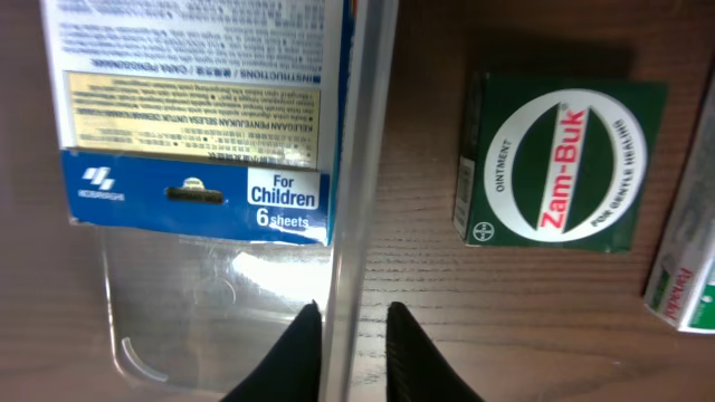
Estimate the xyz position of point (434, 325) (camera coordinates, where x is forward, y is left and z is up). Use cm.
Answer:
(17.9, -3.9, -6.2)

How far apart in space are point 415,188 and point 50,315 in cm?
20.2

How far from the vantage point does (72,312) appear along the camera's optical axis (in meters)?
0.189

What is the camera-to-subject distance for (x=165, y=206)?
0.443 feet

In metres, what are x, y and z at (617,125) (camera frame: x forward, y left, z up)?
(0.125, -0.092, 0.026)

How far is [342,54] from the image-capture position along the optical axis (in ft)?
0.392

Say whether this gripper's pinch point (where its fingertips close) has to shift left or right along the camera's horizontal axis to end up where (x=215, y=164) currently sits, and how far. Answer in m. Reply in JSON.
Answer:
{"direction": "left", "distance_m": 0.050}

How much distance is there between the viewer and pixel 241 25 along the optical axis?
119 mm

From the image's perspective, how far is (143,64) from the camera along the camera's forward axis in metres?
0.123

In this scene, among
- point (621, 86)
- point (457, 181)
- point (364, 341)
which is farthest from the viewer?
point (364, 341)

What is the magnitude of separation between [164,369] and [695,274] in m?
0.250

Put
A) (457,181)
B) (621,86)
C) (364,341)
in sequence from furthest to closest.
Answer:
(364,341) → (457,181) → (621,86)

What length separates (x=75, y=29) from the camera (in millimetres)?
122

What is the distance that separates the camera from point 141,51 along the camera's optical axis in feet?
0.402

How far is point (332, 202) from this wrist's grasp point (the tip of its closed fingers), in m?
0.051

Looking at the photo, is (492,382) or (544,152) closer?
(544,152)

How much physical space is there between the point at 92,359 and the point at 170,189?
134 mm

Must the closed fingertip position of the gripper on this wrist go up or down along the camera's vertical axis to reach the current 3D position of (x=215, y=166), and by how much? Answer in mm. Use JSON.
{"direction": "up", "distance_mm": 47}

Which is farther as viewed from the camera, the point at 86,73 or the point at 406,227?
the point at 406,227

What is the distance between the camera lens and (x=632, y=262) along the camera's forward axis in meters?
0.165

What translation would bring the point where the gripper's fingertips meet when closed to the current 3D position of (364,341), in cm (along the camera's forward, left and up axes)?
(8.8, -0.6, -3.7)

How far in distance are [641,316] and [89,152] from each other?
0.249 meters

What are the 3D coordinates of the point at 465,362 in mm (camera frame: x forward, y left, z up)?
(183, -56, -83)

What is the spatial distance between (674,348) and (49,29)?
0.296 meters

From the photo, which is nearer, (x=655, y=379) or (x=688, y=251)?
(x=688, y=251)

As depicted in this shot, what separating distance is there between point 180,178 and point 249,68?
0.155 feet

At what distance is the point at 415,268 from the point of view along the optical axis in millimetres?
172
